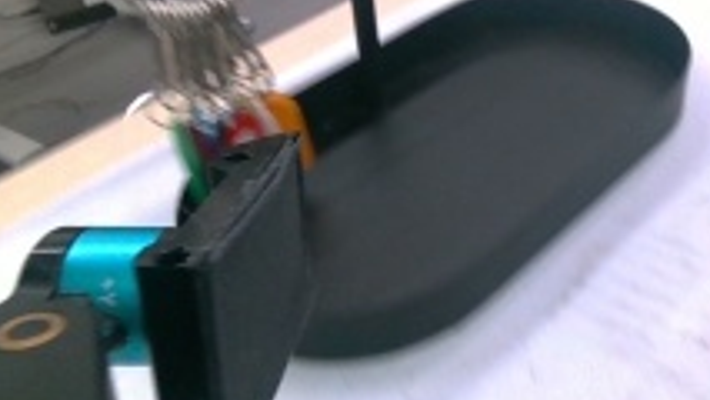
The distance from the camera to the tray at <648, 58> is 15.9 inches.
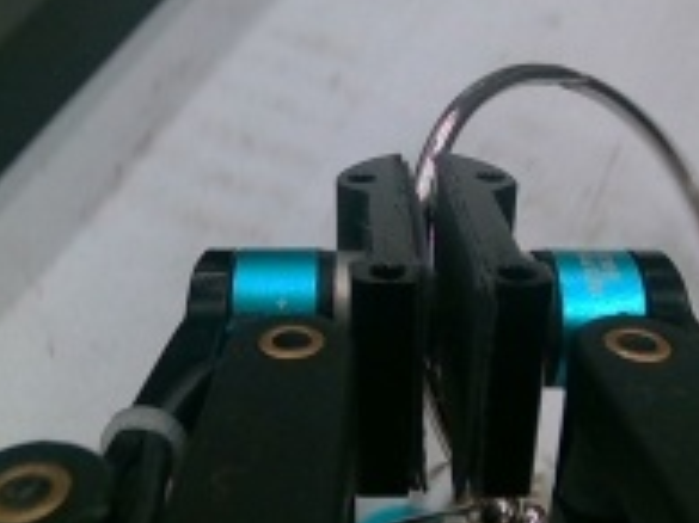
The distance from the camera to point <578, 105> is 7.3 inches.
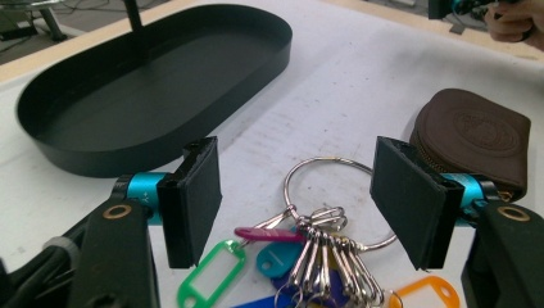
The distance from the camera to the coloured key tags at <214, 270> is 6.7 inches.
